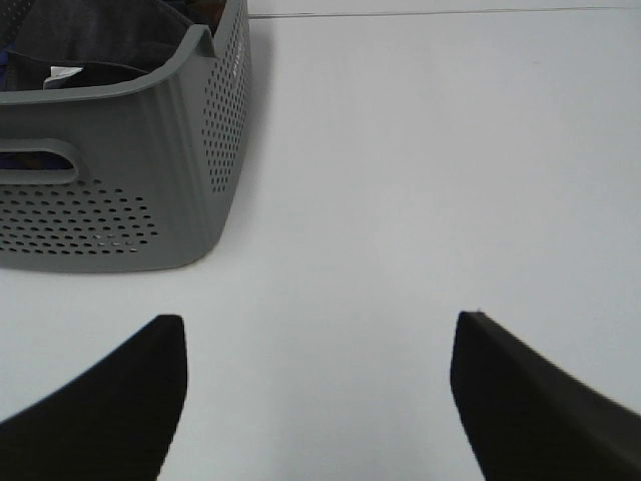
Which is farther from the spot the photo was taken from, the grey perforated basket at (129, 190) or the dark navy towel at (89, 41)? the dark navy towel
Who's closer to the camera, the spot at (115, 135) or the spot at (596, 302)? the spot at (115, 135)
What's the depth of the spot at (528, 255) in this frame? 439 mm
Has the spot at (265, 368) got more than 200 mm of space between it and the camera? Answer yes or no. yes
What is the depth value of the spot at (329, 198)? 479 mm
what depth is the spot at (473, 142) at 531 mm
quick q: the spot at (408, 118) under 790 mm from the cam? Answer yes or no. yes
